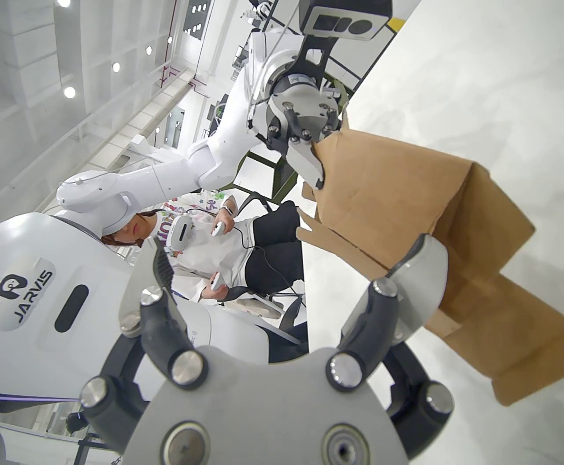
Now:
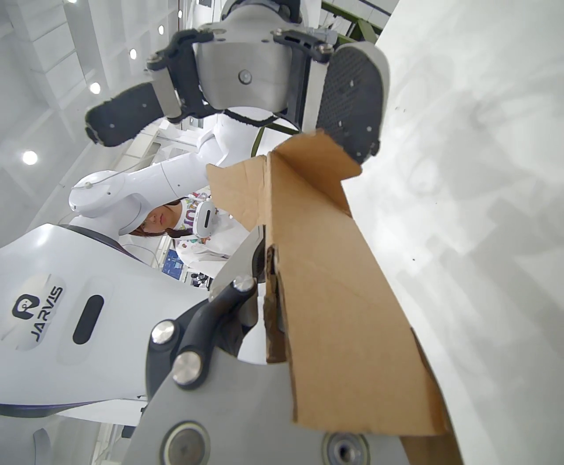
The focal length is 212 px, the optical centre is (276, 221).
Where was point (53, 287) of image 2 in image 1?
[43, 270]
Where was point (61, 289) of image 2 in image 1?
[50, 273]
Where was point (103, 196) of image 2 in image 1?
[94, 191]
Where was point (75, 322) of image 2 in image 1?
[59, 309]
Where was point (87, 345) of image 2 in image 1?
[67, 333]
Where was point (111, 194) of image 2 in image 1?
[102, 190]
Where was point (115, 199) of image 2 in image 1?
[105, 195]
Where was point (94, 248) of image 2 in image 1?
[83, 240]
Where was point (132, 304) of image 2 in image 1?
[115, 298]
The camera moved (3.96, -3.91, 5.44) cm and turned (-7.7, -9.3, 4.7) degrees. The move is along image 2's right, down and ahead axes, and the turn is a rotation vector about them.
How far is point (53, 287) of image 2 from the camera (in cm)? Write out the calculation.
Match in image 1: (43, 270)
Lens distortion: too large to triangulate
Depth ≈ 27.2 cm
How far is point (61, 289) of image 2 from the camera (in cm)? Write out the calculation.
Match in image 1: (50, 273)
Lens distortion: too large to triangulate
Depth ≈ 27.6 cm
